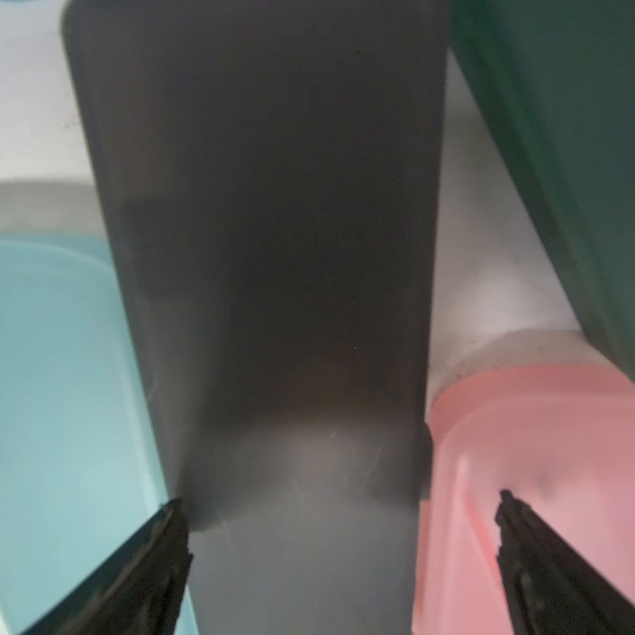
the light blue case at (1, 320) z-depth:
106 mm
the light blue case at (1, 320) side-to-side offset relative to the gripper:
Left by 101 mm
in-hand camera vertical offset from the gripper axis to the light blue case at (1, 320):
Up by 39 mm
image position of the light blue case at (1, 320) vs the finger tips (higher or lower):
Higher
